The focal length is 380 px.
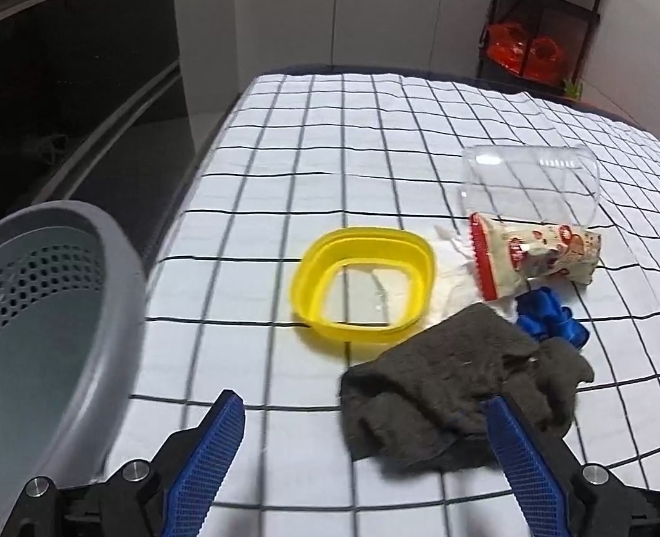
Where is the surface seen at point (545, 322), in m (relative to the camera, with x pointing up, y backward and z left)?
(-0.027, -0.173, -0.112)

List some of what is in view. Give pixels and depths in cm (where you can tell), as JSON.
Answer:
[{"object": "checked tablecloth", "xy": [305, 501], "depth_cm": 13.5}, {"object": "red-and-cream snack wrapper", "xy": [540, 254], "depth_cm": 16.8}, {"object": "blue ribbon", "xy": [552, 316], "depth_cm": 17.1}, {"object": "crumpled dark grey cloth", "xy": [459, 378], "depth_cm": 13.5}, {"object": "yellow lid ring", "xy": [317, 279]}, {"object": "clear plastic cup", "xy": [527, 186]}]

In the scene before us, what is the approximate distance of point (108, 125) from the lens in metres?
0.544

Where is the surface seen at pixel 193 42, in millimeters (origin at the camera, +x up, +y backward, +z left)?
(606, -839, 376)

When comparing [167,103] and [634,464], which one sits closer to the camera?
[634,464]

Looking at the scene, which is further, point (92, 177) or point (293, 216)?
point (92, 177)

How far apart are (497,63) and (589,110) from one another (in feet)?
1.982

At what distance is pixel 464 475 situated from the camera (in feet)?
0.460

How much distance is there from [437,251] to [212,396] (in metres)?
0.153

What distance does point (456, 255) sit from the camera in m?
0.222

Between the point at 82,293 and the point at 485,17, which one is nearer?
the point at 82,293

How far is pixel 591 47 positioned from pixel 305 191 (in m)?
1.059

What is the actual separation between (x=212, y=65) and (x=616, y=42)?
114.7cm

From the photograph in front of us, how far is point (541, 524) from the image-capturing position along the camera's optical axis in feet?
0.197

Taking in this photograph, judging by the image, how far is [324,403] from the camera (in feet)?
0.547

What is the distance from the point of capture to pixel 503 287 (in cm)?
17.5

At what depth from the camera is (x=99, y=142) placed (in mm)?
525

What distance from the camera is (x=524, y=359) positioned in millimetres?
137
